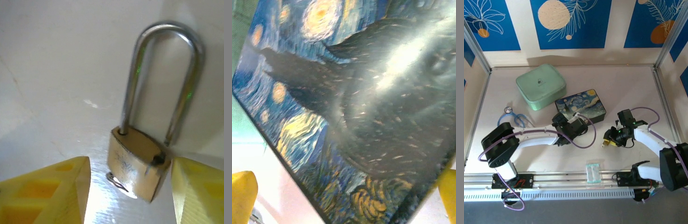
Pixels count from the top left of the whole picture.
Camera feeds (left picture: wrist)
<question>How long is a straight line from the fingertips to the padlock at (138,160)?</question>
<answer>0.7 centimeters</answer>
